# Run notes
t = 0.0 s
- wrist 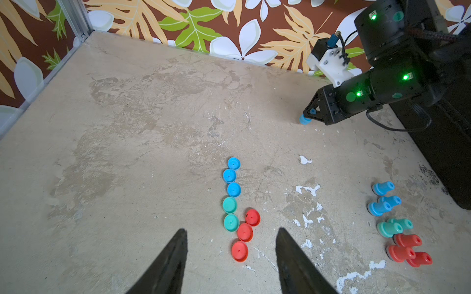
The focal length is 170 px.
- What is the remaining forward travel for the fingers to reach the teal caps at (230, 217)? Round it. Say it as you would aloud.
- Fourteen centimetres.
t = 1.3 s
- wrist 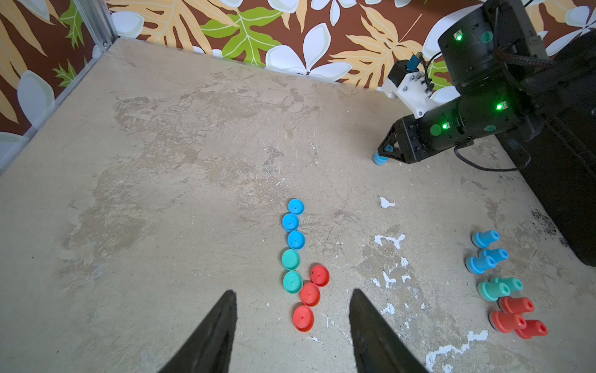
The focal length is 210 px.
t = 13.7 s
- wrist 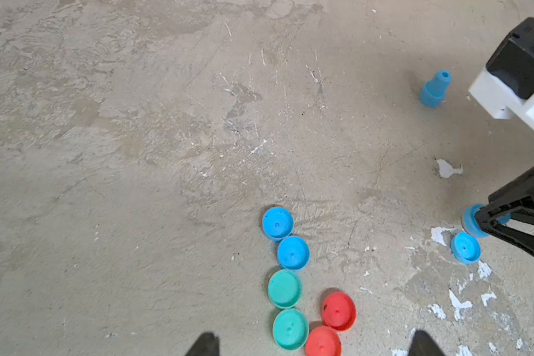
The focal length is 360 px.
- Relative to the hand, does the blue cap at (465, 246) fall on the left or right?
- Right.
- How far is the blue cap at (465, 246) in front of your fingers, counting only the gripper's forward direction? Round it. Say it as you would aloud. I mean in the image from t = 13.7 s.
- Twenty centimetres.
